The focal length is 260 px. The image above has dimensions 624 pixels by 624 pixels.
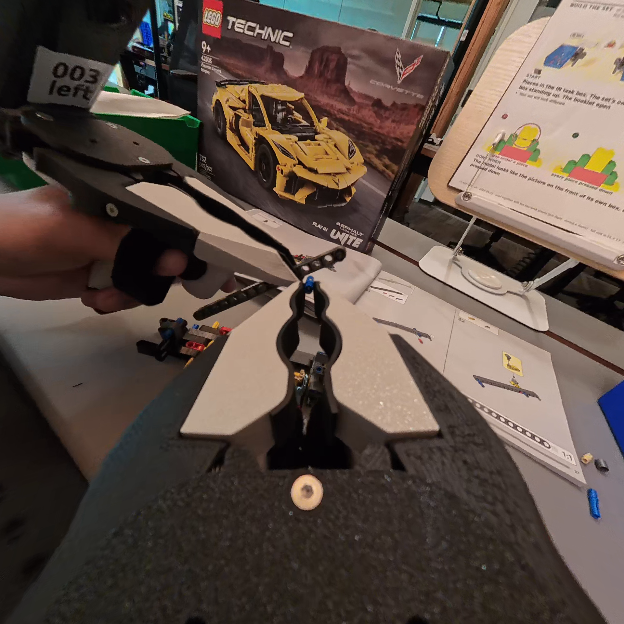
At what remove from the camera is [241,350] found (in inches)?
3.50

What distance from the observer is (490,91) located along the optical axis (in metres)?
0.366

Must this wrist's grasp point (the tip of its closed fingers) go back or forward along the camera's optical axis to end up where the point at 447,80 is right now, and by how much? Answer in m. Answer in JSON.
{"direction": "forward", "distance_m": 0.181}

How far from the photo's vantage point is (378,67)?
323mm

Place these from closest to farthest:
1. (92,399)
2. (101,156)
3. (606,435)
(101,156) → (92,399) → (606,435)

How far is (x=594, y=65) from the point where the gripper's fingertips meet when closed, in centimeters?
47.3

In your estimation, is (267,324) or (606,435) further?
(606,435)

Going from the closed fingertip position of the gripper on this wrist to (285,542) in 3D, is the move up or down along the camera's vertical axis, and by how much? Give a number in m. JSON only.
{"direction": "down", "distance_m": 0.053}

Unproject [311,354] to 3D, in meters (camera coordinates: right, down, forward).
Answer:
(-0.001, 0.042, 0.257)

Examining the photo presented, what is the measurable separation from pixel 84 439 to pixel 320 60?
0.481m

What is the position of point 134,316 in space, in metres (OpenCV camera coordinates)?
(-0.169, 0.004, 0.249)

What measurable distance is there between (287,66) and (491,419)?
513 millimetres

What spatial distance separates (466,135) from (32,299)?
52.8 cm

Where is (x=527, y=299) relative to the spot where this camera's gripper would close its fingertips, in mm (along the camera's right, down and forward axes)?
(400, -9, 333)

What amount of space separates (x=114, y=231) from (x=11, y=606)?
0.168 metres

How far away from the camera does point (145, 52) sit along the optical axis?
2.424 metres

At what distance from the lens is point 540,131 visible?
1.131 feet

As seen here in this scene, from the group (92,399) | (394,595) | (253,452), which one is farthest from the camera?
(92,399)

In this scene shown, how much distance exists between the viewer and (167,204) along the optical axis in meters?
0.136

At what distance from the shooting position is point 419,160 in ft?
4.910

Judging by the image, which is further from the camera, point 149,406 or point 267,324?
point 267,324

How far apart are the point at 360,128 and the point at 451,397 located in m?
0.400

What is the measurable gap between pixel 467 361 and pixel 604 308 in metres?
2.524

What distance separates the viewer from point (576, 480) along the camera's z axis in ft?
0.746

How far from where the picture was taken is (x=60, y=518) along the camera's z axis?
128mm

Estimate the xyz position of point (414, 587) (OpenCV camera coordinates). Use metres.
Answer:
(0.015, 0.041, 0.039)

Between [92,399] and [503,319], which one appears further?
[503,319]
